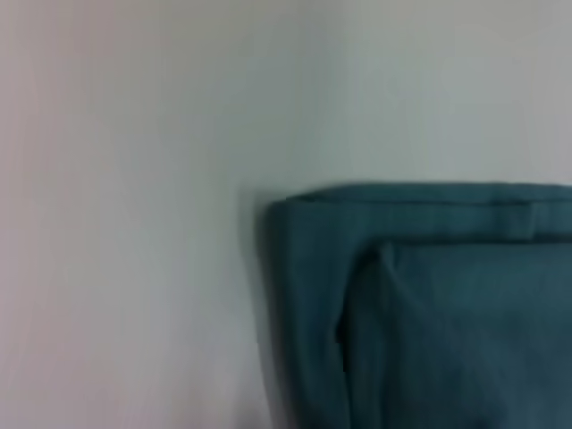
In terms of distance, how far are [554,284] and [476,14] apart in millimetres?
150

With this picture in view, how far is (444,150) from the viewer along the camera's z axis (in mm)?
263

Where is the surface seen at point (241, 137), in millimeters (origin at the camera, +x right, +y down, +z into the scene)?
(-13, -27, 180)

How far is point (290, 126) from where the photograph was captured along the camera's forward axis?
195 millimetres

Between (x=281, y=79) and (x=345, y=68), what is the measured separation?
36mm

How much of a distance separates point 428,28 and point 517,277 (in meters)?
0.13

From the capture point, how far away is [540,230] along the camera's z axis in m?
0.32

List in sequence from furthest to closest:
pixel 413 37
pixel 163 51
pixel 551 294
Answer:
pixel 551 294 > pixel 413 37 > pixel 163 51

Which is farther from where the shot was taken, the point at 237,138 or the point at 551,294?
the point at 551,294

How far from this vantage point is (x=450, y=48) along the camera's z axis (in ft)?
0.88

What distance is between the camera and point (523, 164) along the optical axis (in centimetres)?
31.6

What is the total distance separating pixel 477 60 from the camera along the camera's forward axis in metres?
0.28

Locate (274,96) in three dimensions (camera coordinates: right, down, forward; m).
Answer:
(-0.002, -0.043, 0.190)

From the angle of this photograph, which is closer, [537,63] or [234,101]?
[234,101]

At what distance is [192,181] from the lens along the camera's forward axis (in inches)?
6.66

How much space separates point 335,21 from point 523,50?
0.17 meters

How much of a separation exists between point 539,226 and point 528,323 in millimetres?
66

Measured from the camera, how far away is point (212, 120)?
0.17 meters

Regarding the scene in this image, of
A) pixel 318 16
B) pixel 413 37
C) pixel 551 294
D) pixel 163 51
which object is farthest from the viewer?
pixel 551 294

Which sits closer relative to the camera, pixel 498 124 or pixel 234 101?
pixel 234 101

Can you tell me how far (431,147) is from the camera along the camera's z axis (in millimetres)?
256

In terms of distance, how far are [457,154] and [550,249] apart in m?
0.08

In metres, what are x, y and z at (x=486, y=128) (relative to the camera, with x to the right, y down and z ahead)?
(0.109, -0.048, 0.289)
